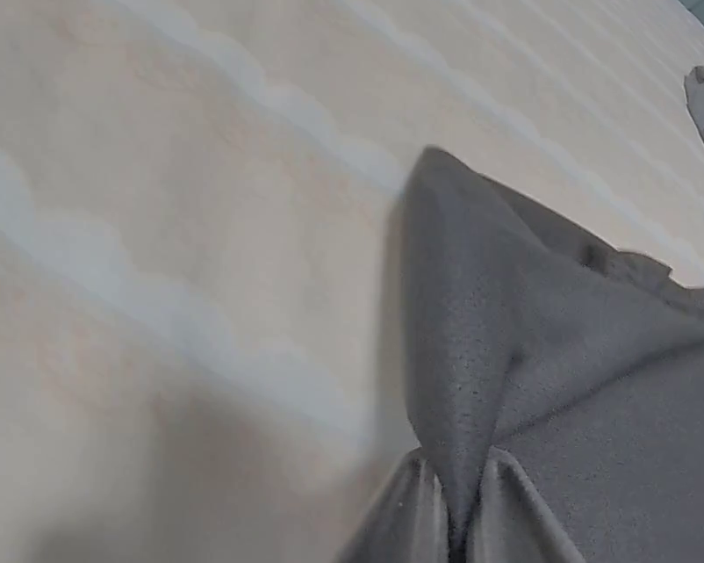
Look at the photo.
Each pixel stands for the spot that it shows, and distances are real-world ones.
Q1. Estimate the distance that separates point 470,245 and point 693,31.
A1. About 1069 millimetres.

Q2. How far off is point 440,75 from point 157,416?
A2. About 166 millimetres.

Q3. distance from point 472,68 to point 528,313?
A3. About 131 millimetres.

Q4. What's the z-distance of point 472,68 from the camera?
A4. About 198 millimetres.

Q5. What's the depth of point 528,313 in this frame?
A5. About 131 millimetres.

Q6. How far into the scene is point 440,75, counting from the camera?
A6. About 183 millimetres.

